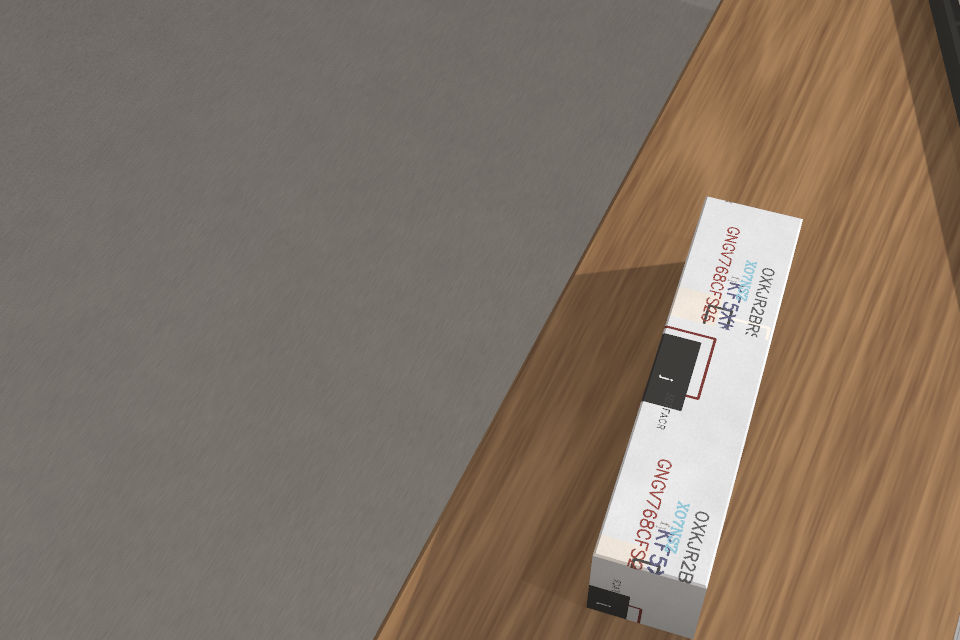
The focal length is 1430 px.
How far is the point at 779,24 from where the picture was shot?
28.25 inches

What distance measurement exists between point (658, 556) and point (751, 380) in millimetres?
83

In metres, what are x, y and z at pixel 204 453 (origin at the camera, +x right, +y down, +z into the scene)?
(-0.318, 0.154, 1.655)

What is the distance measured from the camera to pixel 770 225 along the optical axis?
22.99 inches

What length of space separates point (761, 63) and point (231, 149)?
1.327m

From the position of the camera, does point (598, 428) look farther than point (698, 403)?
Yes

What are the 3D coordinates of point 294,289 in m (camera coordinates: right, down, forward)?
(-0.232, -0.038, 1.795)

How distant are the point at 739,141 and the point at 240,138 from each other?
1.363 meters

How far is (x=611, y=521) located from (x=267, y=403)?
122.7 cm

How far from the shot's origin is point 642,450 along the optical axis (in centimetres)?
52.2

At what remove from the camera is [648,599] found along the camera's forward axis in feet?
1.673

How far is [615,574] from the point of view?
0.503 m

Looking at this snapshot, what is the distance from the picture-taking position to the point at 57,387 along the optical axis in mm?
1711

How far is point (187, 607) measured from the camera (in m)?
1.541

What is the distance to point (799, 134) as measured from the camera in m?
0.673

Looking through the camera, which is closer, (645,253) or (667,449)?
(667,449)

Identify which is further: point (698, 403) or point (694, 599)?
point (698, 403)

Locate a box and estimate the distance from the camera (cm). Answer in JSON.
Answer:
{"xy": [693, 420], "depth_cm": 52.9}
